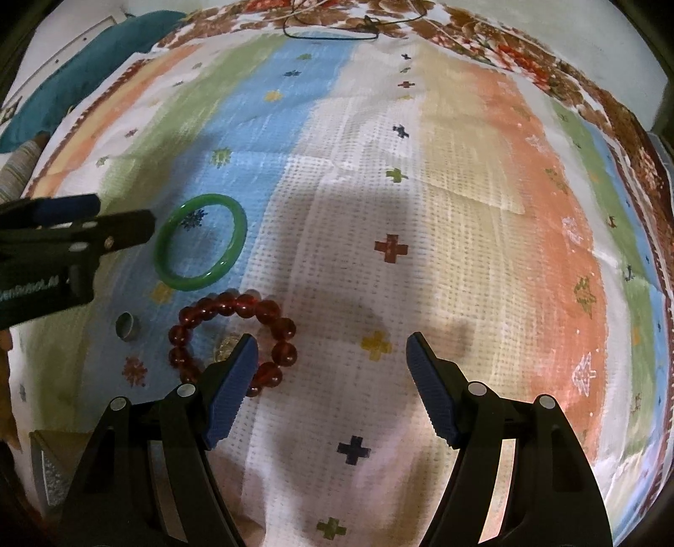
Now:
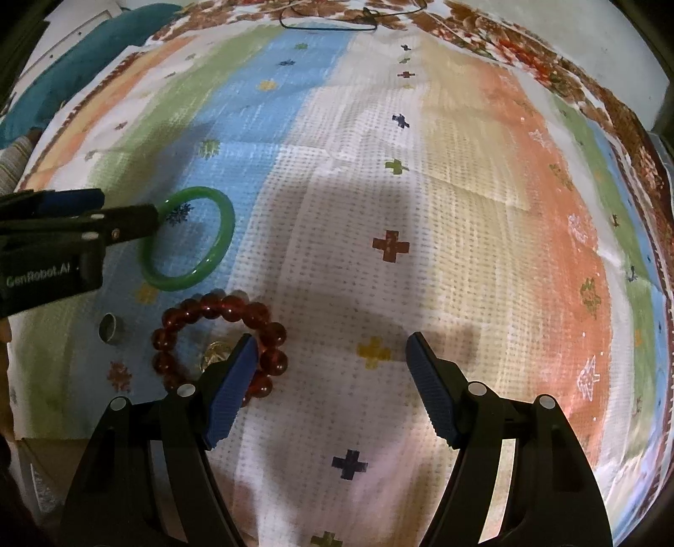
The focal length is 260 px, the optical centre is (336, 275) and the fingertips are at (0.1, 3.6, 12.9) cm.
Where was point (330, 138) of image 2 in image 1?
[334, 148]
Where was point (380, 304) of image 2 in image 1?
[382, 301]
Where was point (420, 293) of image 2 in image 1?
[418, 291]
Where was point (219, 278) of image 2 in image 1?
[233, 279]
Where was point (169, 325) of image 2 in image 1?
[186, 322]
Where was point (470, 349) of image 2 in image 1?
[465, 343]
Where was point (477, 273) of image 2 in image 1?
[472, 273]
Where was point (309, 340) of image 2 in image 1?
[316, 334]
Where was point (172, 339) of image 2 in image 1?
[188, 335]
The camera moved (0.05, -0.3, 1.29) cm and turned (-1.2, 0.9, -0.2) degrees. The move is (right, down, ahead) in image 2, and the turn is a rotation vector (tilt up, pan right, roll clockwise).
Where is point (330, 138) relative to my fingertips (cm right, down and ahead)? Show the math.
Match in image 1: (334, 148)
Lens distortion: too large to triangulate
Depth by eye ≈ 17.2 cm
Right of the camera ≈ -0.5 cm
Down from the camera ≈ -10.0 cm
From the fingertips = (right, down, depth) − fingertips = (-0.5, -10.0, 17.2) − (0.1, 3.6, 12.9) = (-0.6, -13.6, 4.3) cm
Between the fingers? no
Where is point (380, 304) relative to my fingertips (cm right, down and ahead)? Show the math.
Match in image 1: (382, 301)
Lens distortion: small
Without the rotation = (382, 301) rotated by (1.2, -0.9, 0.2) degrees = (378, 296)
Parallax in y = 296 − 304 = -8 px, too small to triangulate
Depth by eye ≈ 13.0 cm
Right of the camera = (x − centre x) × depth / focal length = (380 − 336) × 13.0 / 260 = 2.2 cm
Down from the camera = (y − centre y) × depth / focal length = (304 − 275) × 13.0 / 260 = 1.4 cm
From the fingertips = (right, down, depth) − fingertips = (2.2, 1.4, 13.0) − (0.1, 3.6, 12.9) = (2.1, -2.2, 0.1) cm
Between the fingers? no
